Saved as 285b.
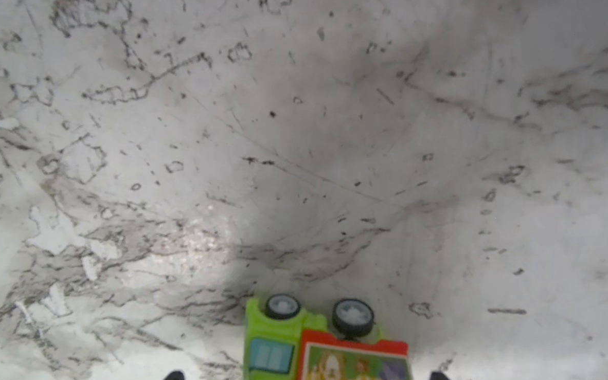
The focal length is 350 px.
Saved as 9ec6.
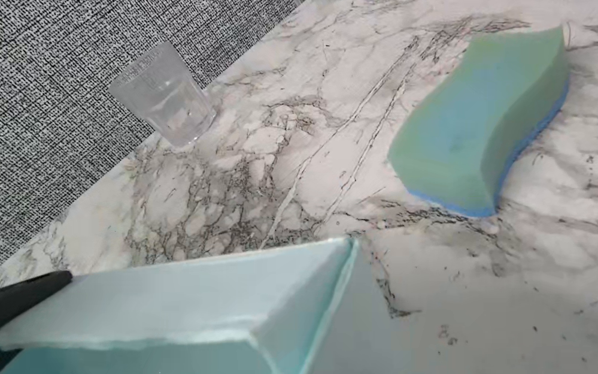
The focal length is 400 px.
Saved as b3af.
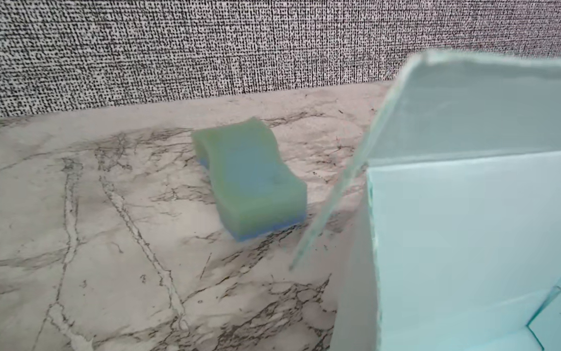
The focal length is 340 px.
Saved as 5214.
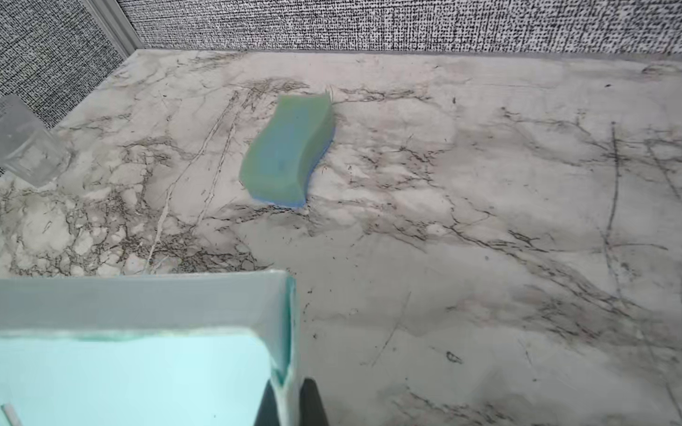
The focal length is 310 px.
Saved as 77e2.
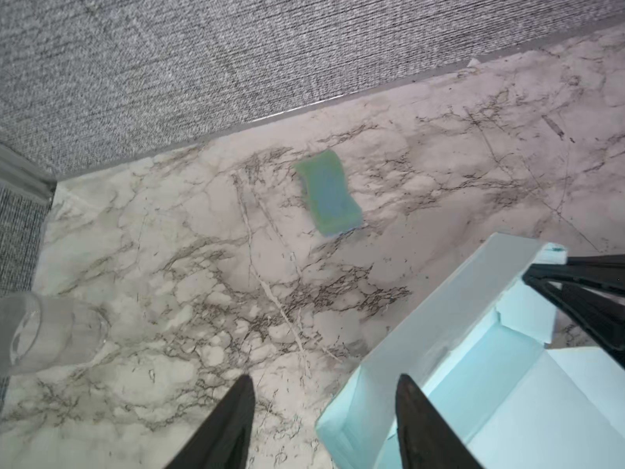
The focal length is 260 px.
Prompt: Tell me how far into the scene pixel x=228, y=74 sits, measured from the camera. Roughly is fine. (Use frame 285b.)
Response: 4 inches.

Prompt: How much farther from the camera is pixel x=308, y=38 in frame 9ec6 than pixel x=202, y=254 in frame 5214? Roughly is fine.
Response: 10 inches.

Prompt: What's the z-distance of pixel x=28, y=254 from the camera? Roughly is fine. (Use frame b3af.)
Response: 11 inches.

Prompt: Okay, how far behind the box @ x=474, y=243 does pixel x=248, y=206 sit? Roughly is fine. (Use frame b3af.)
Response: 6 inches.

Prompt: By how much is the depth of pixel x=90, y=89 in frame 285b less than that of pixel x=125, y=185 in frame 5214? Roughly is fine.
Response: 10 inches.

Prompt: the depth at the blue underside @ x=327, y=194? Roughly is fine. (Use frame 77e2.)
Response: 14 inches.

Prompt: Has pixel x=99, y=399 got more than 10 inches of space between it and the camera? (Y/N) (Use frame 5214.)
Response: N.

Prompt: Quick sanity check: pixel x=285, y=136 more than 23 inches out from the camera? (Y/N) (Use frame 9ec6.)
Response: N.

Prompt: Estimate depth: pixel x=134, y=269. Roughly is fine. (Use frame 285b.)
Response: 4 inches.

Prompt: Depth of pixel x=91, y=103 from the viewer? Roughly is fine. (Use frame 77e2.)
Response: 17 inches.

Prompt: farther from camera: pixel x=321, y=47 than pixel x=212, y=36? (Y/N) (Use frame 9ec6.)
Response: N.

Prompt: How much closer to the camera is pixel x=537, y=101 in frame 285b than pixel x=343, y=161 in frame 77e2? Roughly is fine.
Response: 12 inches.

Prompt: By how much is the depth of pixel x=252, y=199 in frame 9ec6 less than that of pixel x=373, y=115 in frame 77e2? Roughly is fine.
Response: 4 inches.

